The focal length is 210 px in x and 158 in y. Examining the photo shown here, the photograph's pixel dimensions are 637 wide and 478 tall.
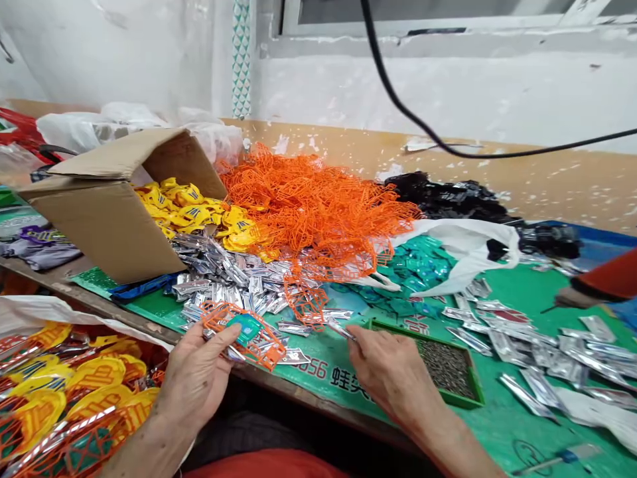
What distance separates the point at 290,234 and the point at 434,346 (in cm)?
36.9

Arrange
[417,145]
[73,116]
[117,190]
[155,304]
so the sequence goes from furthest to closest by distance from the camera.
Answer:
[417,145], [73,116], [155,304], [117,190]

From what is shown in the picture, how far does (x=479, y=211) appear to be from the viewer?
68.8cm

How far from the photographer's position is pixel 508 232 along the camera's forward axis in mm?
537

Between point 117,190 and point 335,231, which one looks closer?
point 117,190

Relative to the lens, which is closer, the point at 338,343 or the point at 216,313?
the point at 216,313

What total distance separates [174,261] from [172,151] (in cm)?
36.2

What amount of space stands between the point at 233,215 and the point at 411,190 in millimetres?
579

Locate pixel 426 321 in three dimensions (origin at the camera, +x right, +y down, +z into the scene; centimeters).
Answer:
(18.9, 19.8, 42.7)

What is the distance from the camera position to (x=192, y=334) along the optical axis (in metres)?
0.225

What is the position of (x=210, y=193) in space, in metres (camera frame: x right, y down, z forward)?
(-0.304, -0.171, 0.544)

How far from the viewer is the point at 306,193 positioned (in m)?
0.608

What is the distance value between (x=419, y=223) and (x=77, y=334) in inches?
30.70

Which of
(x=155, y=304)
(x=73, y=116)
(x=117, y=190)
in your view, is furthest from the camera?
(x=73, y=116)

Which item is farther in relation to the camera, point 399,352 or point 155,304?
point 155,304

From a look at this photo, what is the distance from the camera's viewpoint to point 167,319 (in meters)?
0.301

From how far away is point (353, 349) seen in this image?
27.5 cm

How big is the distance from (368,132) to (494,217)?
53.0 centimetres

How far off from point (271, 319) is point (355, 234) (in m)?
0.286

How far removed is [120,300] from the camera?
0.291 m

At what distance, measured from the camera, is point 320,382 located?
0.917ft

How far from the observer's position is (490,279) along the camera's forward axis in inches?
23.03

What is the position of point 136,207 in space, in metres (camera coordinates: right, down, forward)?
(-0.261, -0.062, 0.257)
